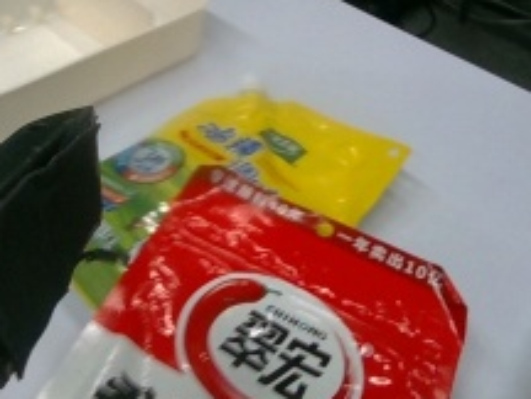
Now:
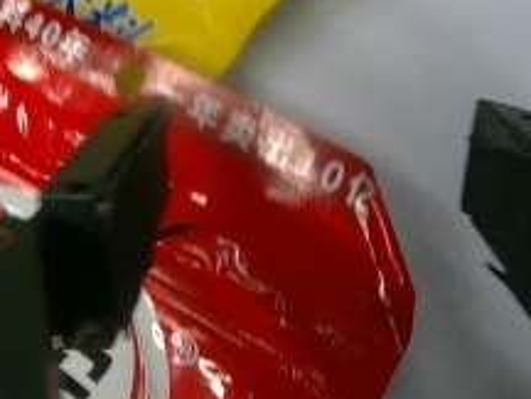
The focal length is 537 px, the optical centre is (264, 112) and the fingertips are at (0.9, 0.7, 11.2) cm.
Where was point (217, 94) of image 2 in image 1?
[367, 237]
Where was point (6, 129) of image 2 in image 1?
[263, 249]
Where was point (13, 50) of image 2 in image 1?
[263, 214]
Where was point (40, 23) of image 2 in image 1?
[276, 203]
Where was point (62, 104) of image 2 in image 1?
[291, 239]
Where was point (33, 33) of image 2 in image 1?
[272, 208]
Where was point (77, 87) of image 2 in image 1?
[298, 231]
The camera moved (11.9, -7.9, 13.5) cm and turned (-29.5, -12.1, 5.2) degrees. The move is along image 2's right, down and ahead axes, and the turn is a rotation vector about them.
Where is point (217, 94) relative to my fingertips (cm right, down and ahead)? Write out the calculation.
In image 1: (367, 237)
Lens distortion: small
Without the rotation = (367, 237) rotated by (29.5, 12.1, -5.2) degrees = (496, -65)
Parallax in x = 496 - 217 = 279 px
Pixels from centre = 496 - 264 = 232 px
Depth = (focal length × move right - pixels from centre × move ahead) / parallax = (537 × 11.9 - 232 × 13.5) / 279 = (6390.3 - 3132) / 279 = 3258.3 / 279 = 11.7 cm
Right of the camera = (x - centre x) × depth / focal length = (217 - 264) × 11.7 / 537 = -1.0 cm
Down from the camera = (y - centre y) × depth / focal length = (94 - 112) × 11.7 / 537 = -0.4 cm
Offset = (right, down, depth) - fingertips = (-1.0, -0.4, 11.7) - (0.9, 0.7, 11.2) = (-1.9, -1.1, 0.5) cm
Between the fingers? maybe
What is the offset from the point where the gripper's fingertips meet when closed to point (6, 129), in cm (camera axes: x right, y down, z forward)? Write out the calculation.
In image 1: (263, 249)
Lens distortion: small
Without the rotation = (263, 249) rotated by (29.5, 12.1, -5.2) degrees = (381, -41)
Parallax in x = 381 - 6 = 375 px
Pixels from centre = 381 - 264 = 117 px
Depth = (focal length × move right - pixels from centre × move ahead) / parallax = (537 × 11.9 - 117 × 13.5) / 375 = (6390.3 - 1579.5) / 375 = 4810.8 / 375 = 12.8 cm
Right of the camera = (x - centre x) × depth / focal length = (6 - 264) × 12.8 / 537 = -6.1 cm
Down from the camera = (y - centre y) × depth / focal length = (129 - 112) × 12.8 / 537 = 0.4 cm
Offset = (right, down, depth) - fingertips = (-6.1, 0.4, 12.8) - (0.9, 0.7, 11.2) = (-7.0, -0.3, 1.6) cm
Between the fingers? no
